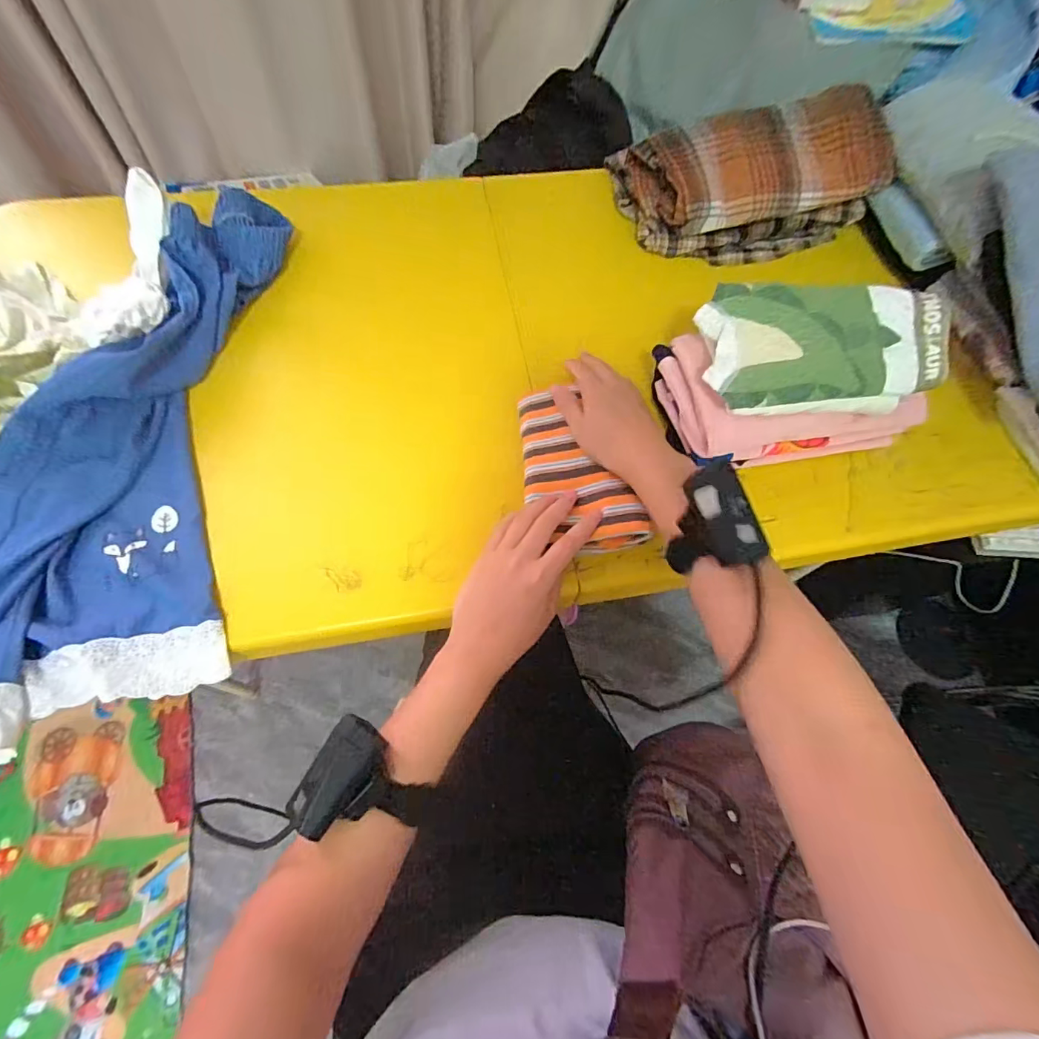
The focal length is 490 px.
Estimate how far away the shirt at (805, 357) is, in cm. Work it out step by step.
Endpoints: (693, 324), (950, 317)
Real span ≈ 21.7 cm
Span in the image = √((950 - 693)² + (324 - 317)²) = 257 px
Depth = focal length × real span / span in the image = 490 × 21.7 / 257 = 41.4 cm
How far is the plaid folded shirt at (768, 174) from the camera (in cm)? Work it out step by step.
Endpoints: (618, 210), (890, 134)
Real span ≈ 34.6 cm
Span in the image = √((890 - 618)² + (210 - 134)²) = 282 px
Depth = focal length × real span / span in the image = 490 × 34.6 / 282 = 60.1 cm
